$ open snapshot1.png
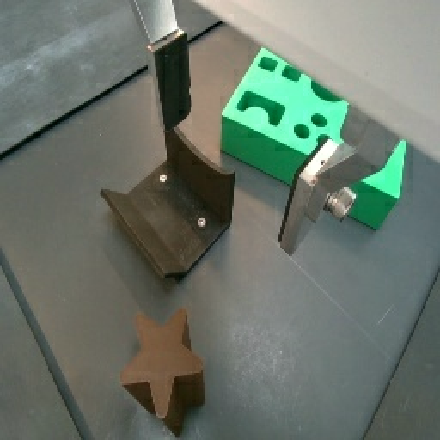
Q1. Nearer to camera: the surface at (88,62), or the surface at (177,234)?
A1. the surface at (177,234)

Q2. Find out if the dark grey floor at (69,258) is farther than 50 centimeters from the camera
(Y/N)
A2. N

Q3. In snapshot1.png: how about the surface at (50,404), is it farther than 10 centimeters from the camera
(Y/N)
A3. Y

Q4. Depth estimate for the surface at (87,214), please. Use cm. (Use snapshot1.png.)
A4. 34.8 centimeters

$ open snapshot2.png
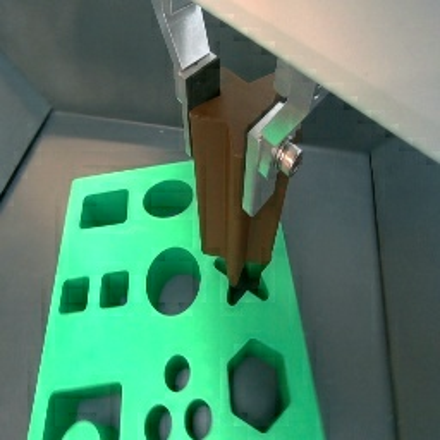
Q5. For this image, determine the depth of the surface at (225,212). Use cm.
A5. 16.1 centimeters

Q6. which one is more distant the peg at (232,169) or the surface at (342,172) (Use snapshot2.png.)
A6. the surface at (342,172)

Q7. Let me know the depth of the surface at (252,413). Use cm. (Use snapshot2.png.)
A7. 25.0 centimeters

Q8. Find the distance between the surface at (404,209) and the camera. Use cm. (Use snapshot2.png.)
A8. 29.7 centimeters

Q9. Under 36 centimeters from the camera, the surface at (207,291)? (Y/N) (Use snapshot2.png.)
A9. Y

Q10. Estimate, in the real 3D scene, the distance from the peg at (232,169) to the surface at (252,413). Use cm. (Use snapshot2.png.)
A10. 19.8 centimeters

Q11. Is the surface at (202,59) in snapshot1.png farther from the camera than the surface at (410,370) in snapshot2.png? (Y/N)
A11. Y

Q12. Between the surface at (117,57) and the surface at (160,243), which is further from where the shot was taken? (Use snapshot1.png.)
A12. the surface at (117,57)

